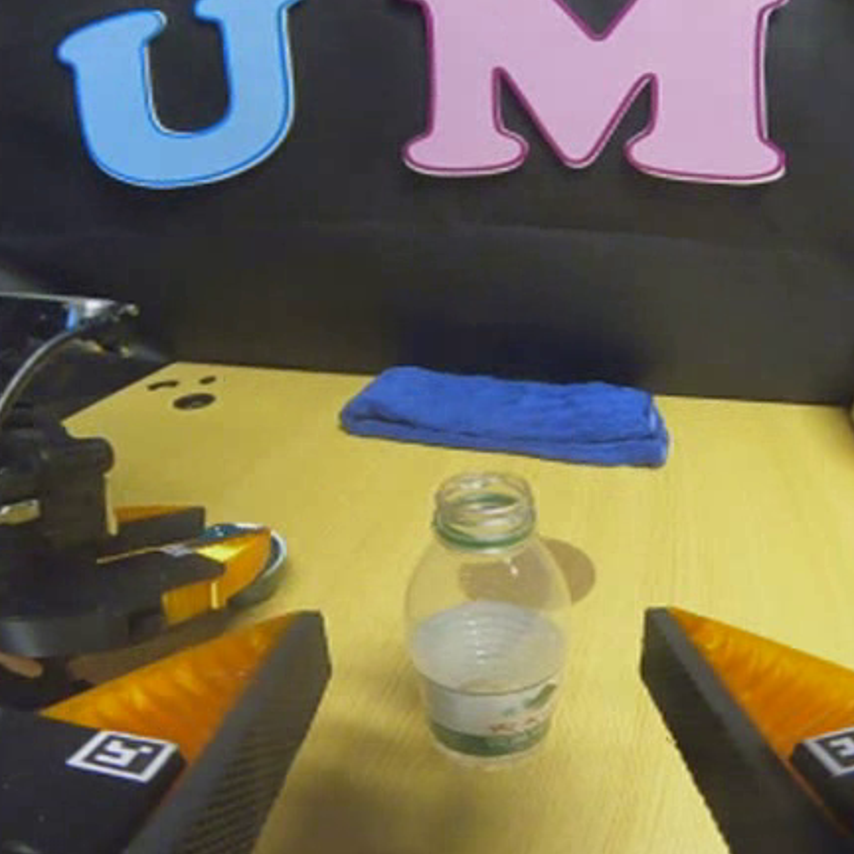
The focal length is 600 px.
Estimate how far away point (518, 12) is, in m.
0.41
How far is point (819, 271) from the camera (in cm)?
54.9
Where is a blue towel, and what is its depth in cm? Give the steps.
Position in the image: (463, 412)
Edges: (348, 403), (665, 429)
Size in the image = sqrt((665 - 348)**2 + (429 - 403)**2) = 318 px
True size ~ 36.1 cm
Depth = focal length * true size / size in the image = 600 * 36.1 / 318 = 68.1 cm
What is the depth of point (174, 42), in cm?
45.0
